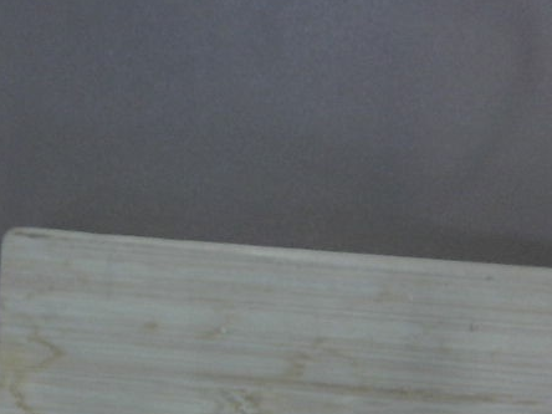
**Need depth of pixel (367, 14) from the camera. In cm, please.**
Roughly 18.8 cm.

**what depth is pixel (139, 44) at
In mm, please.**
Approximately 182 mm.

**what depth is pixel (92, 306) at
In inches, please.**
Depth: 6.1 in.

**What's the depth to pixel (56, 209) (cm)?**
17.8 cm.

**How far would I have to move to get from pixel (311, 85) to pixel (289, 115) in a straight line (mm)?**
approx 12 mm

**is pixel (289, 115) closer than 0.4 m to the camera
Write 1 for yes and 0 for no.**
1

